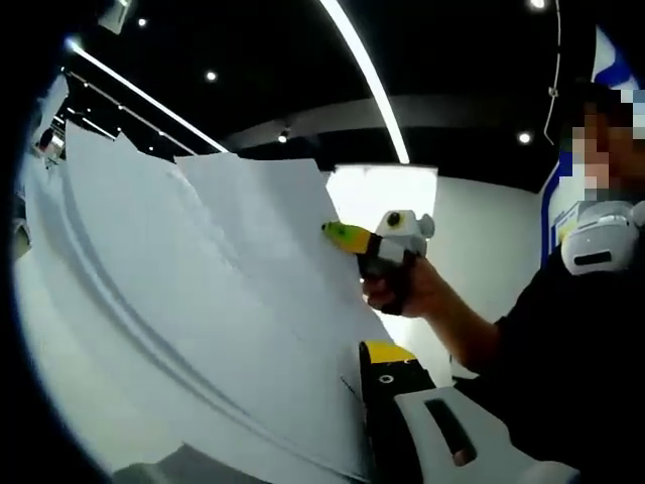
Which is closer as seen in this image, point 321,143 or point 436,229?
point 436,229

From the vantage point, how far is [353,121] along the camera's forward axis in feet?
8.345

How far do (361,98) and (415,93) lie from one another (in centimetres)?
70.4

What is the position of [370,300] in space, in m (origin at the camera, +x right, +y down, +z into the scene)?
(0.040, 0.078, 0.276)

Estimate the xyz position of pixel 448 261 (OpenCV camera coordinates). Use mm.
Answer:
(1347, 237, 2391)

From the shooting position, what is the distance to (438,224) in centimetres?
258.6

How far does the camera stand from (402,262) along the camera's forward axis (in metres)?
0.240

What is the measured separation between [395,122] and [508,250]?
206.8 centimetres

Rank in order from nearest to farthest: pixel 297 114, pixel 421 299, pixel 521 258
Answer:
pixel 421 299, pixel 521 258, pixel 297 114

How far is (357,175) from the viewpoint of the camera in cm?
341.2

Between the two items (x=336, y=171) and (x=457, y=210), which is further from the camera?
(x=336, y=171)

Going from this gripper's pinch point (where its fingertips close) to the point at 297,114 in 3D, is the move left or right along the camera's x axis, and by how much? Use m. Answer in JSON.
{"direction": "left", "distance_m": 0.615}

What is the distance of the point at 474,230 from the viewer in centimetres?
234.0

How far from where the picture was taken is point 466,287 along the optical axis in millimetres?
2202

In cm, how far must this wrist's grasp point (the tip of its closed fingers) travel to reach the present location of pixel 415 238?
19.2

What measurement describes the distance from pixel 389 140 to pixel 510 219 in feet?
6.860

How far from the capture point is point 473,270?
7.277ft

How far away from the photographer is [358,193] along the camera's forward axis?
3291mm

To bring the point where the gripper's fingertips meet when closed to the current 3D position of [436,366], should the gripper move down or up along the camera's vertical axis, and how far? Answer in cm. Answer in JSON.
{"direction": "down", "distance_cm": 20.3}

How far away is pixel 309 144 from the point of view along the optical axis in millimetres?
3587

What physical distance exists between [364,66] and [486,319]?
295.4cm

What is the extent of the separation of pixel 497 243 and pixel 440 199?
99.5cm

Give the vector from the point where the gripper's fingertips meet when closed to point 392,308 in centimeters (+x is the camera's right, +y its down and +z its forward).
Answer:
(7.5, 4.0, 15.5)

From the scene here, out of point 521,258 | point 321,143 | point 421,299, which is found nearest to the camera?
point 421,299

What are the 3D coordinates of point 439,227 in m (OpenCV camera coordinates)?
(1.303, -0.198, 2.568)

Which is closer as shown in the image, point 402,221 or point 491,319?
point 402,221

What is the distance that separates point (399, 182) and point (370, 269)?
9.997 ft
